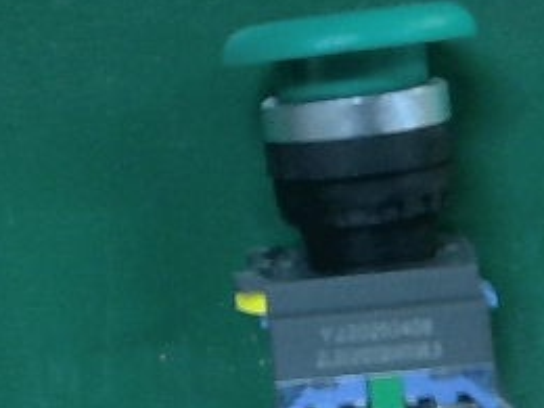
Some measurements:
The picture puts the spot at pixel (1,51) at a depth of sixteen centimetres.
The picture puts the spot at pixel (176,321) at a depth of seventeen centimetres.
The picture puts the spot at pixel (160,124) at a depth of sixteen centimetres.
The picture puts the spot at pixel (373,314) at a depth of fifteen centimetres.
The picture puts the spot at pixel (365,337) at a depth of fifteen centimetres.
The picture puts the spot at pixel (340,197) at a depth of fifteen centimetres.
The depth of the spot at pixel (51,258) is seventeen centimetres.
